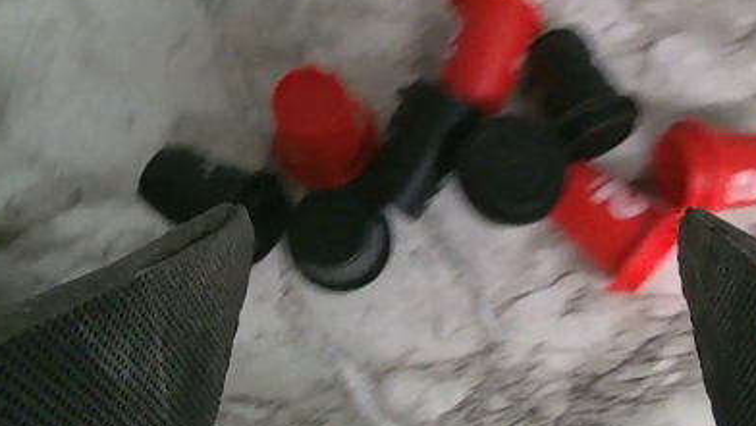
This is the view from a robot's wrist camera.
[request] Estimate the left/right move needed to align the gripper with the black coffee capsule at 593,118. No need to be exact.
[reply] Right: 47 millimetres.
[request] How far must the end effector move forward until its tips are level with the black coffee capsule at 593,118? No need to be exact.
[reply] 83 millimetres.
